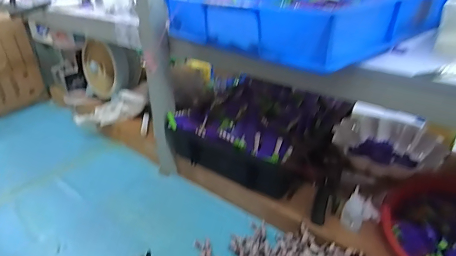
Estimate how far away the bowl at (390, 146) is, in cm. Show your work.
Edge pixels: (332, 138), (447, 155)
Actual size ≈ 25.9 cm
Apparent size = √((447 - 332)² + (155 - 138)²) = 116 px
Focal length ≈ 340 px
Distance = focal length × actual size / apparent size = 340 × 25.9 / 116 = 75.9 cm
